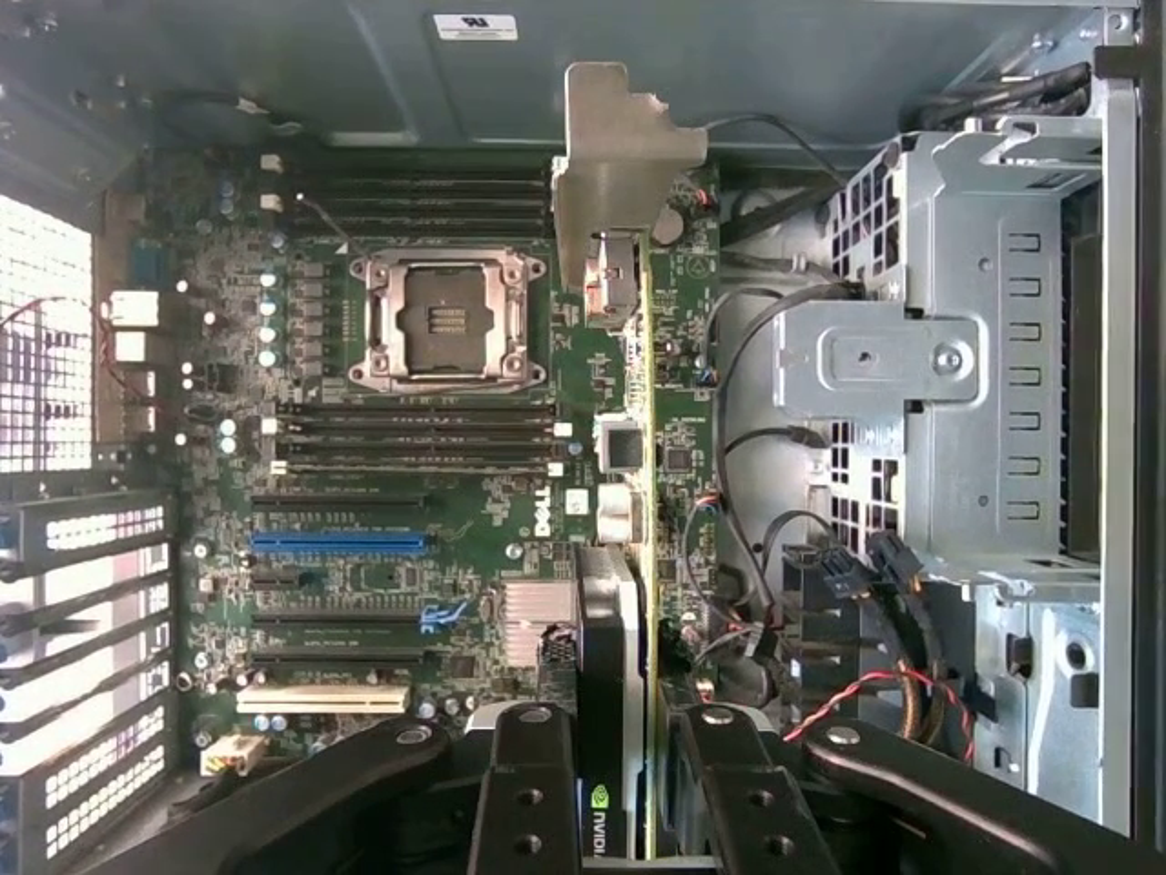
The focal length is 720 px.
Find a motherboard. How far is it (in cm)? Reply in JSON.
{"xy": [419, 547], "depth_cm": 37.5}
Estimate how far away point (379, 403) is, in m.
0.374
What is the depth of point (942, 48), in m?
0.279
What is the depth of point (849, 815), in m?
0.092
